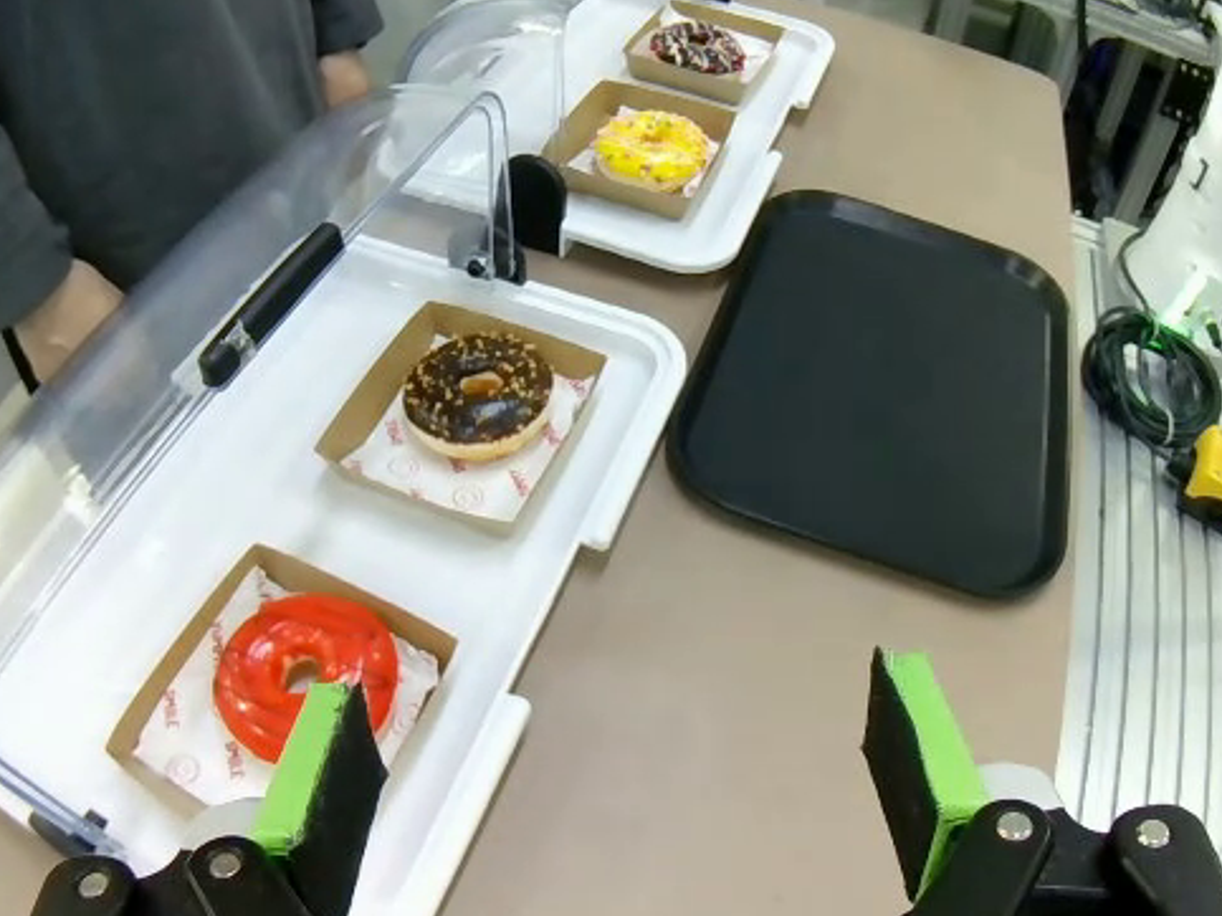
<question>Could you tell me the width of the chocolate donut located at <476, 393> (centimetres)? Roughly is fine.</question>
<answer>Around 9 cm, I'd say.</answer>
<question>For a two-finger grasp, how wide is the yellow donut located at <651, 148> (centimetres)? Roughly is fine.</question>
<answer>Around 9 cm across.</answer>
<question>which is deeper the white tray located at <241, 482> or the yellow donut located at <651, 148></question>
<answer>Probably the yellow donut.</answer>
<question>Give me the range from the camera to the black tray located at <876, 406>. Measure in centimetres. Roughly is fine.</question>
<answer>The depth is 60 cm.</answer>
